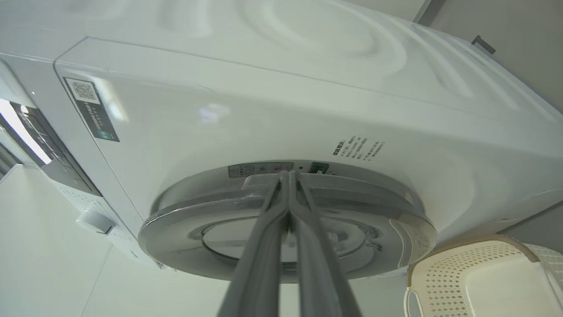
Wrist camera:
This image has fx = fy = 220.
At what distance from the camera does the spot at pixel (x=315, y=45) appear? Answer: 17.2 cm
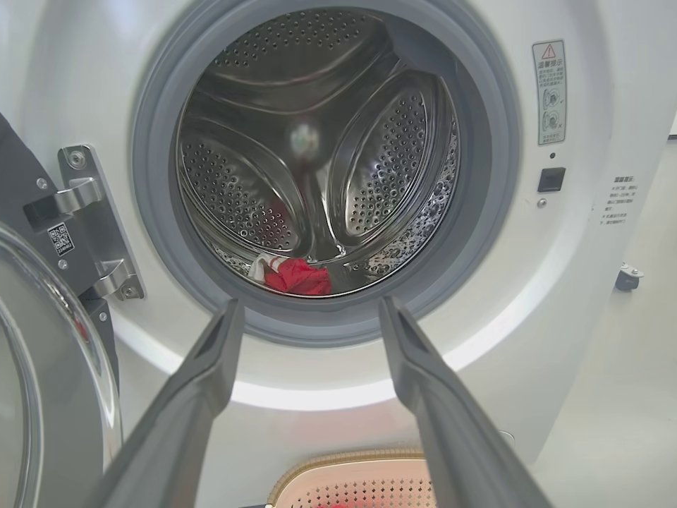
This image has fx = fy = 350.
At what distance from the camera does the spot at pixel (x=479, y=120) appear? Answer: 28.1 cm
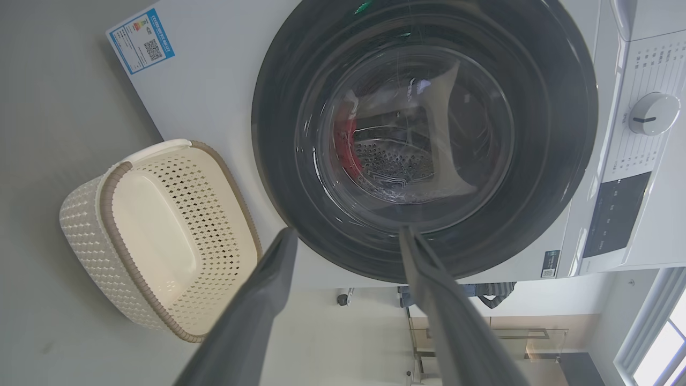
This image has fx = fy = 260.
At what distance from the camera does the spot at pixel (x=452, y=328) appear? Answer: 6.1 cm
